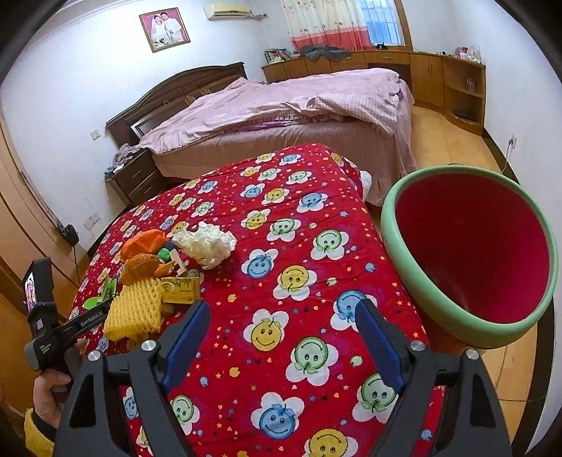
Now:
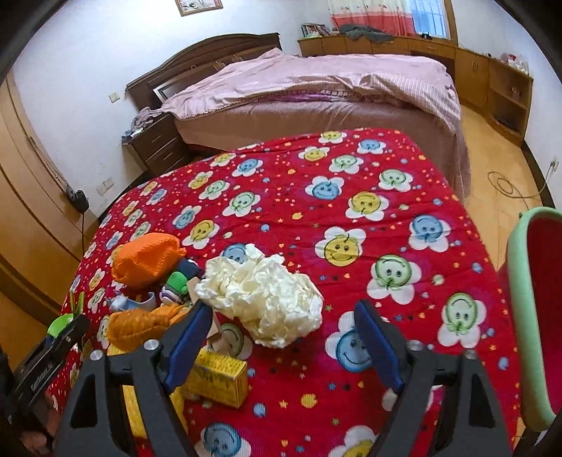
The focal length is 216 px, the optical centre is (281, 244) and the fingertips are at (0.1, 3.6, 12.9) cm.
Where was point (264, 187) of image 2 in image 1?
[217, 197]
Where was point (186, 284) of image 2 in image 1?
[169, 253]
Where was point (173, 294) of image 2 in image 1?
[161, 260]
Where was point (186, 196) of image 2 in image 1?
[167, 210]
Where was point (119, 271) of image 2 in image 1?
[126, 255]
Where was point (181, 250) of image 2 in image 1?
[166, 238]
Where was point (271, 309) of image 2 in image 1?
[207, 244]
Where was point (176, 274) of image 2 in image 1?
[163, 249]
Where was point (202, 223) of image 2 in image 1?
[178, 223]
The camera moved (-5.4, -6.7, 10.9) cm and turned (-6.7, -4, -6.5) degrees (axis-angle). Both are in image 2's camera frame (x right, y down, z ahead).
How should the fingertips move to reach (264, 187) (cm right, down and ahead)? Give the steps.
Match in image 1: (217, 197)
Lens distortion: too large to triangulate
Depth ≈ 23.2 cm
Right of the camera ≈ -1.9 cm
Down from the camera ≈ -6.3 cm
Offset = (right, down, depth) - fingertips = (-1.9, -6.3, 23.2) - (0.1, 3.6, 12.9) = (-2.0, -9.9, 10.3) cm
Would the fingertips close on that exact spot? no
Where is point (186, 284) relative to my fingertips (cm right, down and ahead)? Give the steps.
Match in image 1: (169, 253)
Lens distortion: large, but it has little effect on this depth
With the camera's turn undone = (169, 253) rotated by (6.7, 4, 6.5) degrees = (188, 216)
Disparity in y = 216 - 284 = -68 px
Pixels from centre = 216 - 244 = -28 px
Depth = (focal length · move down - pixels from centre · move ahead) / disparity = (216 · (-6.7) - (-28) · 10.9) / (-68) = (-1447.2 - (-305.2)) / (-68) = -1142 / (-68) = 16.8 cm
Right of the camera ≈ -8.1 cm
Down from the camera ≈ 3.4 cm
Offset = (right, down, depth) - fingertips = (-8.1, 3.4, 16.8) - (0.1, 3.6, 12.9) = (-8.2, -0.2, 3.9) cm
Would the fingertips close on that exact spot? no
